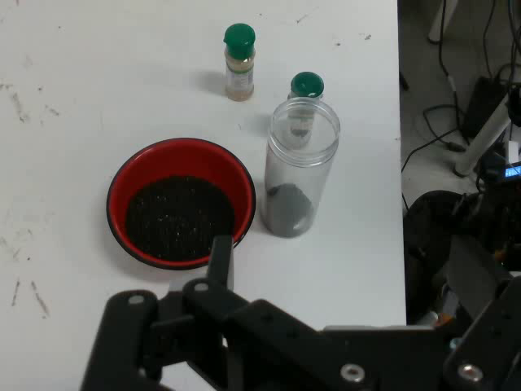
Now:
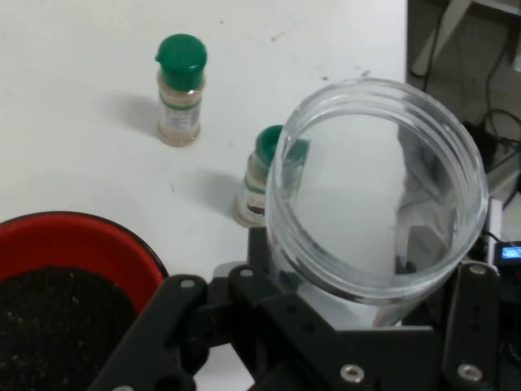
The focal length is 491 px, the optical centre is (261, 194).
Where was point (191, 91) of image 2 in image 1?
[246, 59]
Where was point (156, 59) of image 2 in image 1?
[224, 40]
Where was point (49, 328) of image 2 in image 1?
[180, 204]
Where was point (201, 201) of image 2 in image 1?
[259, 134]
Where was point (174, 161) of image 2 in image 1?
[238, 111]
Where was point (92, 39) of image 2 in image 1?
[174, 37]
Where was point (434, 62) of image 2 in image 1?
[447, 28]
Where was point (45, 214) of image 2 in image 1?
[170, 140]
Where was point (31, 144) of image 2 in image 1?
[147, 108]
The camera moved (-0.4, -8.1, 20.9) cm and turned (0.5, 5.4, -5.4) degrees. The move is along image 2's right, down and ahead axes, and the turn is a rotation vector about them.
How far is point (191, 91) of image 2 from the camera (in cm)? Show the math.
Match in image 1: (246, 59)
Lens distortion: small
With the camera's turn undone = (246, 59) rotated by (-0.5, -5.4, 5.4) degrees = (212, 60)
Parallax in y = 60 - 91 = -31 px
Pixels from centre = 60 - 194 = -134 px
Depth = (focal length · move down - pixels from centre · move ahead) / parallax = (491 · (-8.1) - (-134) · 20.9) / (-31) = (-3977.1 - (-2800.6)) / (-31) = -1176.5 / (-31) = 38.0 cm
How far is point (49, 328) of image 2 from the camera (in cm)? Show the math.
Match in image 1: (180, 204)
Lens distortion: small
With the camera's turn undone = (180, 204) rotated by (-0.5, -5.4, 5.4) degrees = (131, 198)
Parallax in y = 198 - 328 = -130 px
Pixels from centre = 198 - 194 = 4 px
Depth = (focal length · move down - pixels from centre · move ahead) / parallax = (491 · (-8.1) - 4 · 20.9) / (-130) = (-3977.1 - 83.6) / (-130) = -4060.7 / (-130) = 31.2 cm
